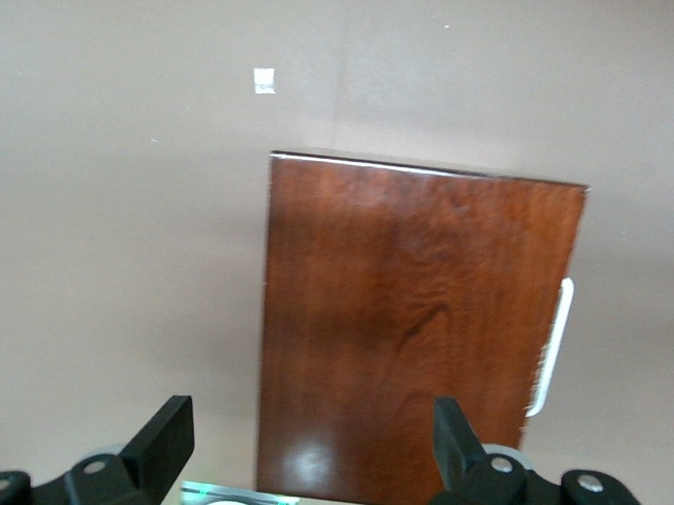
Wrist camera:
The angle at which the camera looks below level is 75°.
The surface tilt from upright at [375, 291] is 90°.
